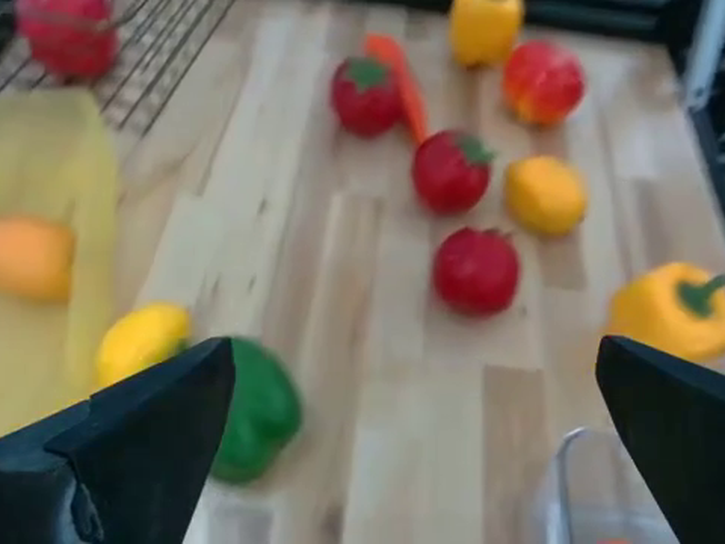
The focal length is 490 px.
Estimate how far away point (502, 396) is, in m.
0.352
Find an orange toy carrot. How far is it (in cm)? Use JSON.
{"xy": [388, 46], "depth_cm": 49.3}
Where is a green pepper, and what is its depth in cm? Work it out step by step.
Position in the image: (265, 417)
Edge pixels: (250, 481), (271, 353)
Size in the image = sqrt((271 - 250)^2 + (481 - 353)^2) = 130 px
Physical size: about 7.3 cm
Distance = focal length * physical size / size in the image = 490 * 7.3 / 130 = 27.5 cm
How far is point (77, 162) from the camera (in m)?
0.427
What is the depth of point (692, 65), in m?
0.543
